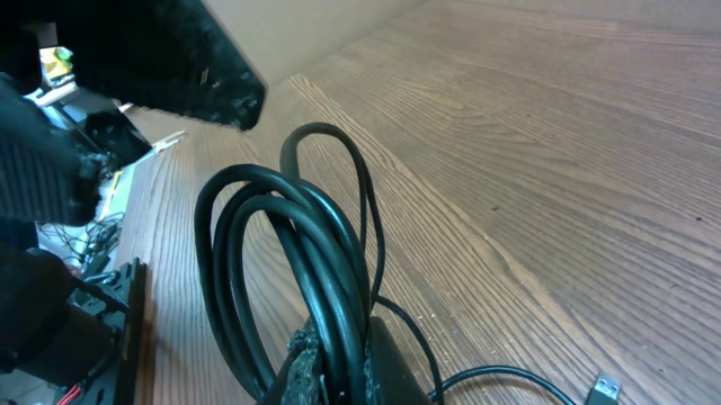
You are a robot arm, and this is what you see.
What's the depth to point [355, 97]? 64.4 cm
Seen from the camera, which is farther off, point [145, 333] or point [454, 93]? point [454, 93]
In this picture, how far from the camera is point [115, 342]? 36.2 cm
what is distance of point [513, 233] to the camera 32.7 cm
